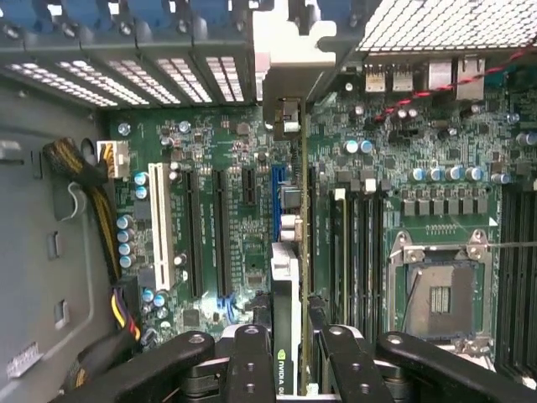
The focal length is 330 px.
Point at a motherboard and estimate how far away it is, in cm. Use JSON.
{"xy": [405, 188], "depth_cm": 23.4}
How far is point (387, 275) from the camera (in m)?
0.239
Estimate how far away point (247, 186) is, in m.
0.222
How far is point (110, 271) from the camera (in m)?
0.230
